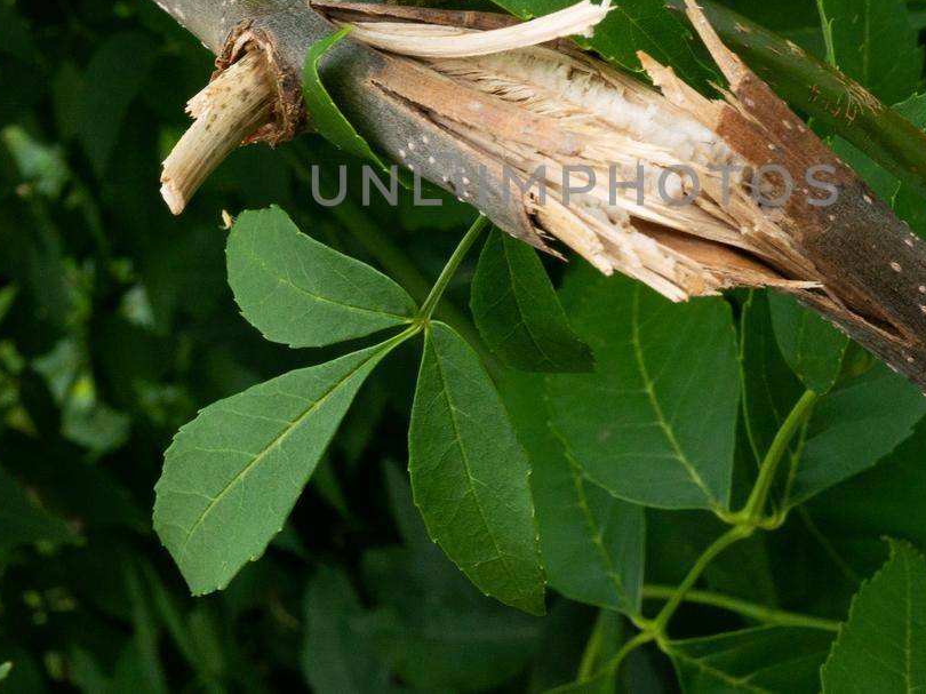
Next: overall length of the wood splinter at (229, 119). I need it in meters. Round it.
It's about 0.02 m long.

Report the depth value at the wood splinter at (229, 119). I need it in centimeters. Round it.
Approximately 23 cm.

